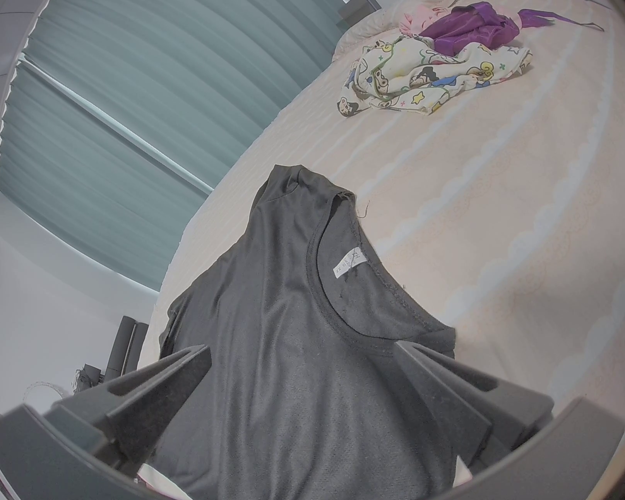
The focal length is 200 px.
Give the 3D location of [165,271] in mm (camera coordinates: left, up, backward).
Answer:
(1664, -246, -1918)

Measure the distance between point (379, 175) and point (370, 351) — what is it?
0.18 meters

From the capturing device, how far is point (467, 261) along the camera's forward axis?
11.9 centimetres

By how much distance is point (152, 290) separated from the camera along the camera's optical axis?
2032 mm

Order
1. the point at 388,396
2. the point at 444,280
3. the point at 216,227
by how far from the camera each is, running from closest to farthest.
the point at 388,396 → the point at 444,280 → the point at 216,227

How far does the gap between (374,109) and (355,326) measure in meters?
0.34

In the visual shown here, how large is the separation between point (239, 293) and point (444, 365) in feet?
0.90

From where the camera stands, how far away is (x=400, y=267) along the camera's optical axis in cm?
15.3

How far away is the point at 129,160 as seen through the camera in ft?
3.69

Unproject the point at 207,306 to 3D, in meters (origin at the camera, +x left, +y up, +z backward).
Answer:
(0.200, -0.110, -0.347)

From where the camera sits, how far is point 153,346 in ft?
1.74

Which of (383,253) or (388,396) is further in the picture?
(383,253)

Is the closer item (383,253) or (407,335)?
(407,335)

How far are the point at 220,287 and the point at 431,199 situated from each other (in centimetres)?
33.7

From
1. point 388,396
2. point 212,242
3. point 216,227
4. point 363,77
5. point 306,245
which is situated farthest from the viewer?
point 216,227

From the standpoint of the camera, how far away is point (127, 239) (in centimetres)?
153.2

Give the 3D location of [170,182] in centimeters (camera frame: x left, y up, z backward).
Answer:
(116.0, 56.0, -136.1)

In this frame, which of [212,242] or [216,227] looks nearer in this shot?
[212,242]

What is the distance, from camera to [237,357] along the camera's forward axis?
217 millimetres

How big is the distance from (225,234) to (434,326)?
50.1 centimetres

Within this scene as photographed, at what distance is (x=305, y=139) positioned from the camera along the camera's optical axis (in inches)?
17.56

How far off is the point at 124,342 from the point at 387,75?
2.60 metres

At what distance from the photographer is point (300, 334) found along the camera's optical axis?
0.587 ft
